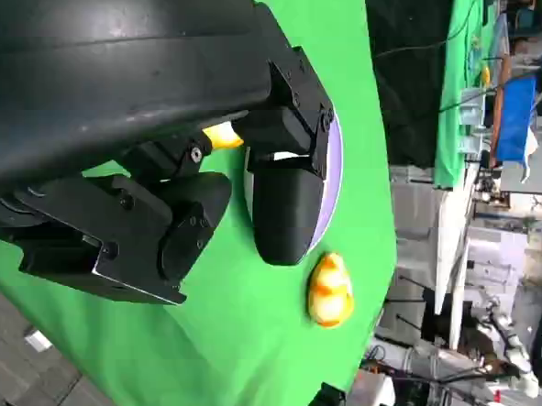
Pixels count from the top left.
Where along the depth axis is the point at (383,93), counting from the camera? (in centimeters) 100.4 centimeters
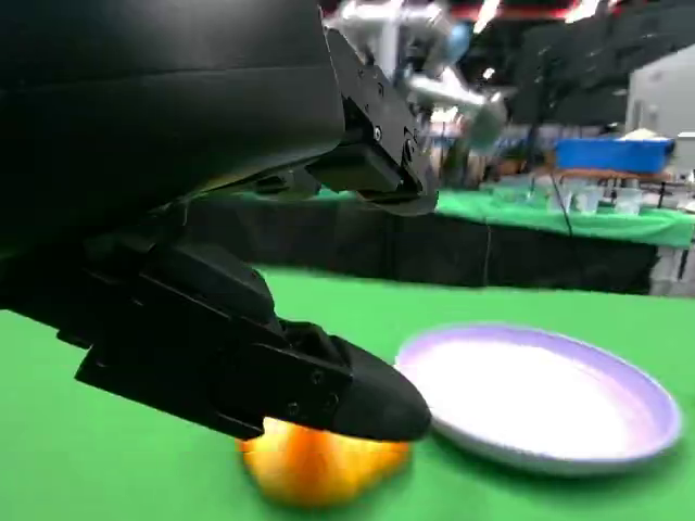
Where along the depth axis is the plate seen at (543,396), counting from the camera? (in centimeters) 33.1 centimeters
